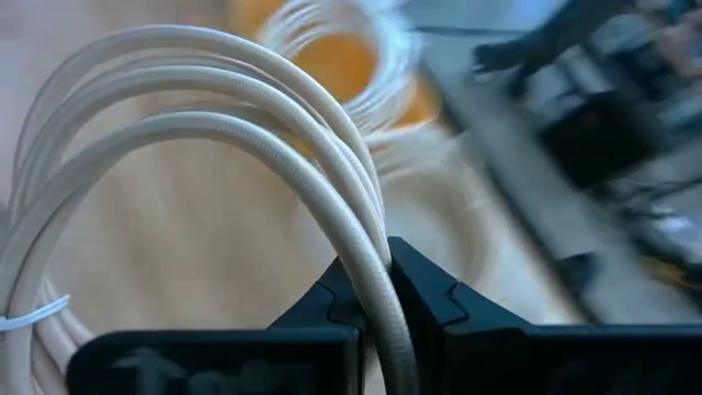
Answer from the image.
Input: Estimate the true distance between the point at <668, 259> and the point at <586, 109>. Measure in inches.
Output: 43.7 in.
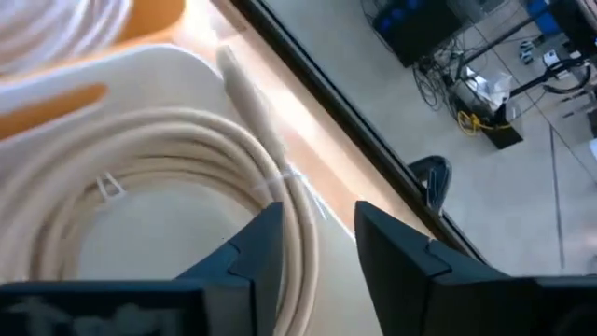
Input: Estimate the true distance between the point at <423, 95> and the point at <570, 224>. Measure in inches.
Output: 78.6 in.
